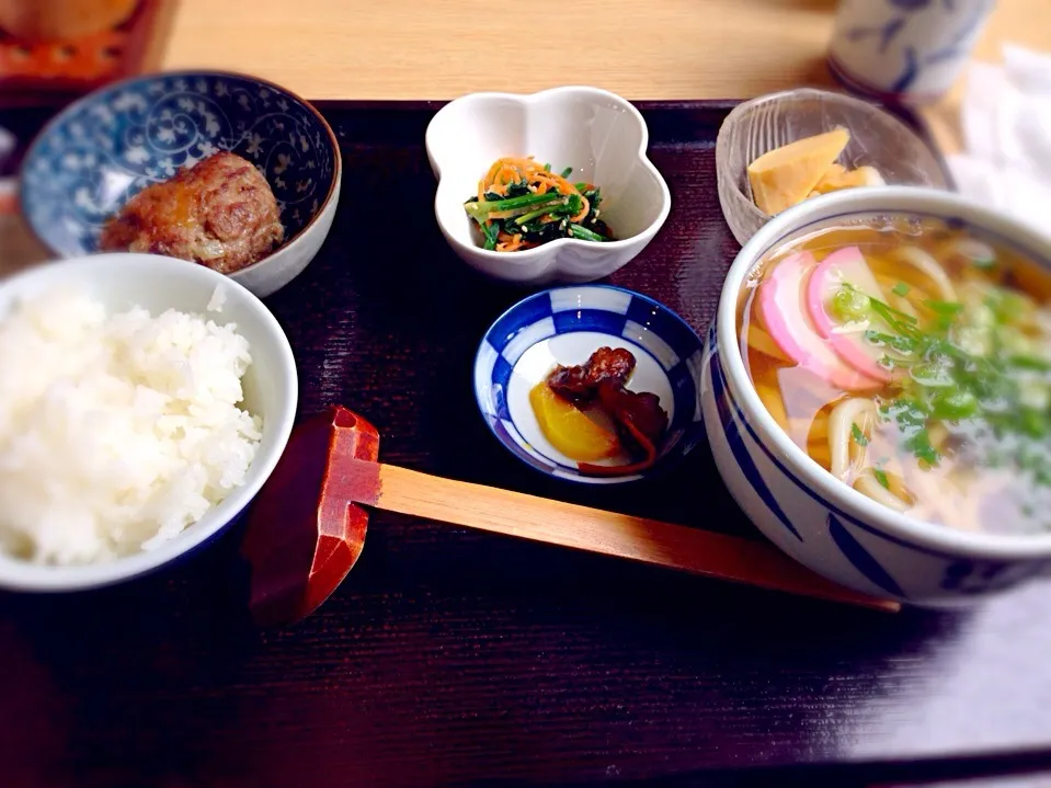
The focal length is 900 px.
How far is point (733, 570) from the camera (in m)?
0.294
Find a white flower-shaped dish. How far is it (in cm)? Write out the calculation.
Pixel: (562, 146)
Opposite edges: (426, 144), (670, 205)
Apparent size = sqrt((670 - 426)**2 + (205 - 144)**2) = 252 px
Physical size ~ 10.7 cm
Depth = focal length * physical size / apparent size = 900 * 10.7 / 252 = 38.2 cm
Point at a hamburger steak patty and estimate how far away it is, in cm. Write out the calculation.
Pixel: (201, 217)
Opposite edges: (102, 230), (275, 208)
Apparent size = sqrt((275 - 102)**2 + (230 - 208)**2) = 174 px
Physical size ~ 6.7 cm
Depth = focal length * physical size / apparent size = 900 * 6.7 / 174 = 34.7 cm
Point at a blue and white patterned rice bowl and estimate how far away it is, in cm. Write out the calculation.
Pixel: (174, 141)
Opposite edges: (25, 157), (341, 163)
Apparent size = sqrt((341 - 25)**2 + (163 - 157)**2) = 316 px
Physical size ~ 13.1 cm
Depth = focal length * physical size / apparent size = 900 * 13.1 / 316 = 37.3 cm
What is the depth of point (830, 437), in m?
0.272
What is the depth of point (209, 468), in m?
0.295
